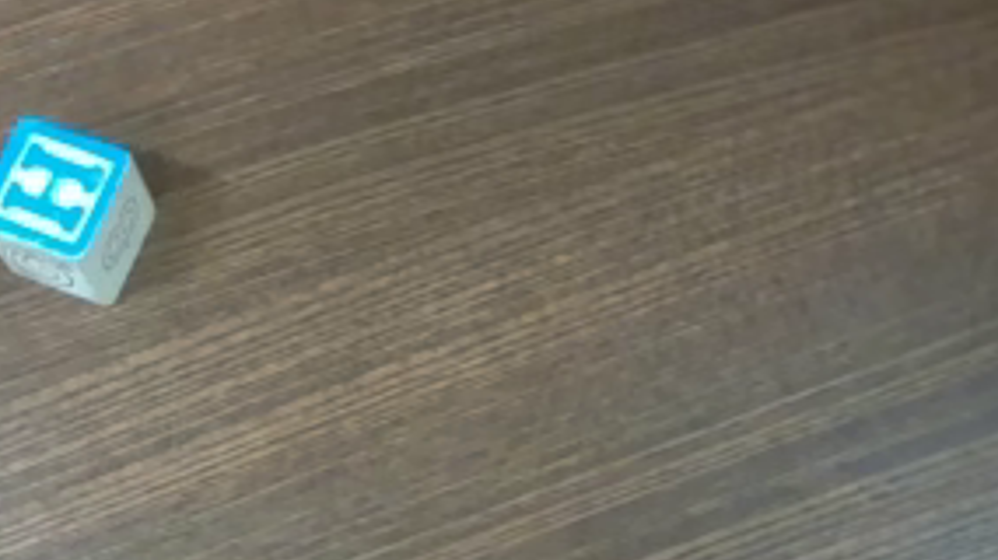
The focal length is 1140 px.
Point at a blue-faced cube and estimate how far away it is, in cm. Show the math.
Location: (64, 208)
Edges: (34, 276), (97, 140)
Apparent size = sqrt((97 - 34)^2 + (276 - 140)^2) = 150 px
True size ≈ 3.7 cm
Depth = focal length * true size / apparent size = 1140 * 3.7 / 150 = 28.1 cm
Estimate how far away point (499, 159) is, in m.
0.307
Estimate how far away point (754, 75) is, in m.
0.314
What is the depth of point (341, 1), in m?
0.322
